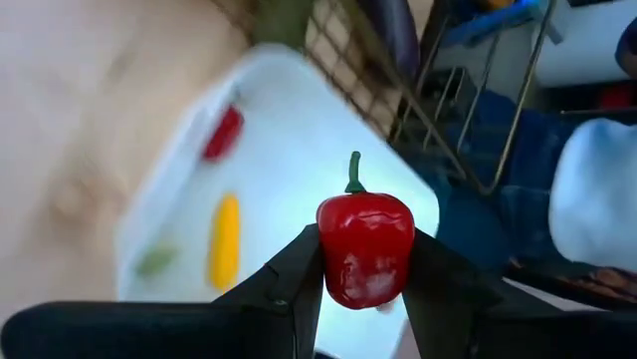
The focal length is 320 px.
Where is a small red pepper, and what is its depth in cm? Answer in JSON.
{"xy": [367, 248], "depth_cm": 8.4}
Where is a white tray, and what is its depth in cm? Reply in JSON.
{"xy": [298, 130], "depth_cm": 24.8}
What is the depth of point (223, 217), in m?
0.219
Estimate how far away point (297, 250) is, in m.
0.082
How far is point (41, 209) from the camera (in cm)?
15.5
